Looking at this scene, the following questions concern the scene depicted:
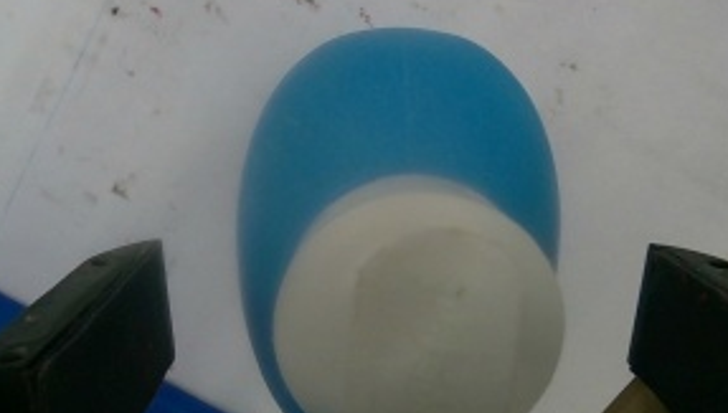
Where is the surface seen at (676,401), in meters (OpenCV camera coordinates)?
(0.050, 0.031, 0.088)

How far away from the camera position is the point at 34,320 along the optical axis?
7.0 cm

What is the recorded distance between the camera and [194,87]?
237 millimetres

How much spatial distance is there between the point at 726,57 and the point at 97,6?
0.267 meters

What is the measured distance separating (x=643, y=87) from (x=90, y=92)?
0.240m

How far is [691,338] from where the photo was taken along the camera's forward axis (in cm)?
8.4

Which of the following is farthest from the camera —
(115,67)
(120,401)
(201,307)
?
(201,307)

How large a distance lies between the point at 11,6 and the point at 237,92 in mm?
99

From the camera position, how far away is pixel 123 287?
8.2cm

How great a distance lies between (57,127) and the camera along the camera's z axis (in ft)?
0.785

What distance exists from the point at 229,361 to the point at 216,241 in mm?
62

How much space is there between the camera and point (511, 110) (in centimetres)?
24.3

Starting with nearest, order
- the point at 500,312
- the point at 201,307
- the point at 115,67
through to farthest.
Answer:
1. the point at 500,312
2. the point at 115,67
3. the point at 201,307

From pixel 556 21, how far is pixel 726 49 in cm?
7.5

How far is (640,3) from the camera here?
0.775 feet

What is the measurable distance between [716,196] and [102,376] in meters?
0.270

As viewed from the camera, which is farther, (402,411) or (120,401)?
(120,401)

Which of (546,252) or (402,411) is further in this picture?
(546,252)

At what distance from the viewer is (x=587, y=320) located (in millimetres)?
270

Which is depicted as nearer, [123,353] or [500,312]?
[500,312]

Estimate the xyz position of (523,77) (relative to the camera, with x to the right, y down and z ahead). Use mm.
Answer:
(68, -55, 242)

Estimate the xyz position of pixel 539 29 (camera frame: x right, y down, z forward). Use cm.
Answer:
(7.3, -7.4, 23.7)

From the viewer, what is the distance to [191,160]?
245 millimetres
